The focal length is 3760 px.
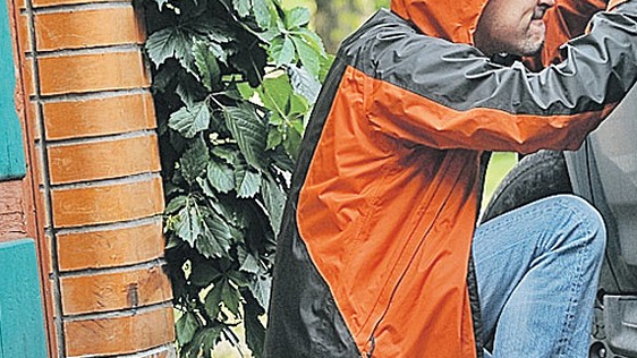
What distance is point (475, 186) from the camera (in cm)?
774

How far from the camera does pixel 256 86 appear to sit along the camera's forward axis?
32.6ft

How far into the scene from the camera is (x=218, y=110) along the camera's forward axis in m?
9.80

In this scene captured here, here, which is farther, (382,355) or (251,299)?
(251,299)

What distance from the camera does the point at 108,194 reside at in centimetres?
920

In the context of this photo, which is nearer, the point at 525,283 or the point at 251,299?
the point at 525,283

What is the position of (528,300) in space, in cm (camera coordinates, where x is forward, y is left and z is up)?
(758, -42, -25)

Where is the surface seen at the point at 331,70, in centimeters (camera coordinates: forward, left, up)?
(778, -3, 22)

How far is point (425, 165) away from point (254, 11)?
2233 millimetres

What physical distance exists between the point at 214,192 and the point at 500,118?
103 inches

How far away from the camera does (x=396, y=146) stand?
294 inches

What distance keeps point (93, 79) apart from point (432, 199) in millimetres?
1850

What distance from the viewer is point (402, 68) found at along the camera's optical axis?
24.1 ft

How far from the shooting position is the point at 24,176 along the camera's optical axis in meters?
9.08

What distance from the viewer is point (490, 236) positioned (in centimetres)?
786

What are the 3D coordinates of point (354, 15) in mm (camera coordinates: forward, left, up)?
(50189, -476, 2186)

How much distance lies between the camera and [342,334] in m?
7.45

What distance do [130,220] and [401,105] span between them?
206 centimetres

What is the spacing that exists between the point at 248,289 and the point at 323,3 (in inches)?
1509

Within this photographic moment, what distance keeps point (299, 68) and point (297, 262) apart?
2.42 metres

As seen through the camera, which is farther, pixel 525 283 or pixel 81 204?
pixel 81 204
